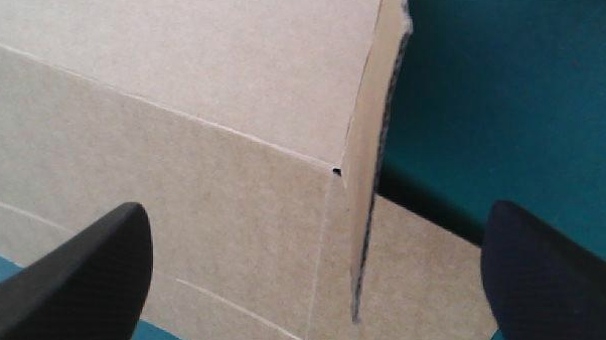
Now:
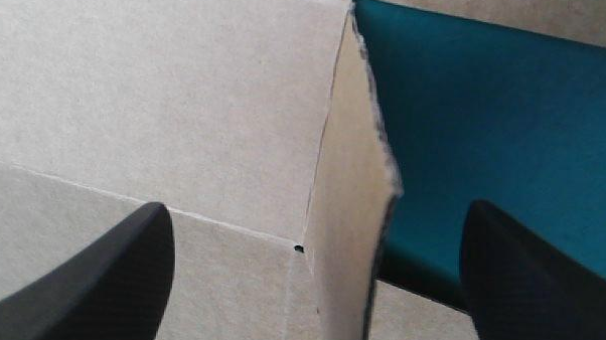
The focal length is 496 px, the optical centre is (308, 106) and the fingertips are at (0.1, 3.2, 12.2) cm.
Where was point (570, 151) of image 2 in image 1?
[584, 91]
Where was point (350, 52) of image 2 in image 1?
out of view
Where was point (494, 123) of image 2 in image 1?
[517, 62]
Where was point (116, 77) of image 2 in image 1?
[199, 10]
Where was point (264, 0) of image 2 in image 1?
out of view
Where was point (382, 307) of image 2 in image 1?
[407, 238]
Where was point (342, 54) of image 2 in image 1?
out of view
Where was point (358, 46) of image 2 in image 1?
out of view
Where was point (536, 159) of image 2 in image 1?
[553, 99]
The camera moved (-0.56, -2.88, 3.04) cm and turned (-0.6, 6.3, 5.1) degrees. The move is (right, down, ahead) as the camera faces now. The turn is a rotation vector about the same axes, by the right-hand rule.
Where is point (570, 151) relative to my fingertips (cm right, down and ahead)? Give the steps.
Match in image 1: (584, 91)
Lens distortion: small
Without the rotation = (584, 91) rotated by (0.6, -6.3, -5.1) degrees = (514, 66)
Parallax in y = 66 - 151 = -85 px
Pixels from centre = 66 - 106 = -40 px
Depth = (focal length * move down - pixels from centre * move ahead) / parallax = (496 * (-2.88) - (-40) * 3.04) / (-85) = (-1428.48 - (-121.6)) / (-85) = -1306.88 / (-85) = 15.4 cm
Right of the camera = (x - centre x) * depth / focal length = (570 - 308) * 15.4 / 496 = 8.1 cm
Down from the camera = (y - centre y) * depth / focal length = (151 - 106) * 15.4 / 496 = 1.4 cm
Offset = (right, down, depth) - fingertips = (8.1, 1.4, 15.4) - (0.1, 3.2, 12.2) = (8.0, -1.8, 3.2) cm
Is that point where the fingertips would close? no
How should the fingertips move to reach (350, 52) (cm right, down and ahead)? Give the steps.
Match in image 1: out of view, so can't triangulate
Depth ≈ 14.2 cm
Right of the camera = (x - centre x) * depth / focal length = (350 - 308) * 14.2 / 496 = 1.2 cm
Down from the camera = (y - centre y) * depth / focal length = (52 - 106) * 14.2 / 496 = -1.5 cm
Offset = (right, down, depth) - fingertips = (1.2, -1.5, 14.2) - (0.1, 3.2, 12.2) = (1.1, -4.7, 2.0) cm
Is that point where the fingertips would close? no
